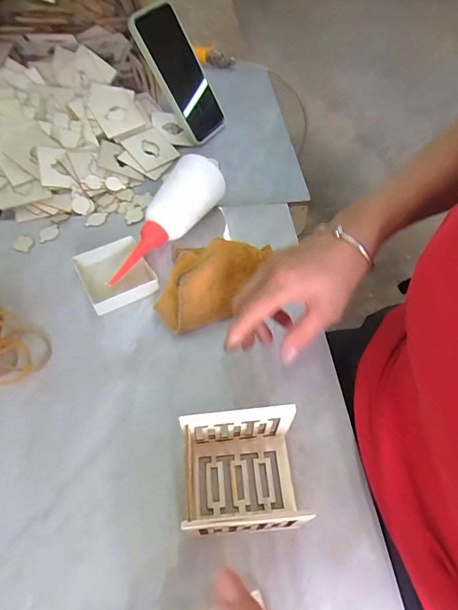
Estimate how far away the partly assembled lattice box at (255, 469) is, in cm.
27.4
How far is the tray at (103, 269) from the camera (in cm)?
41.7
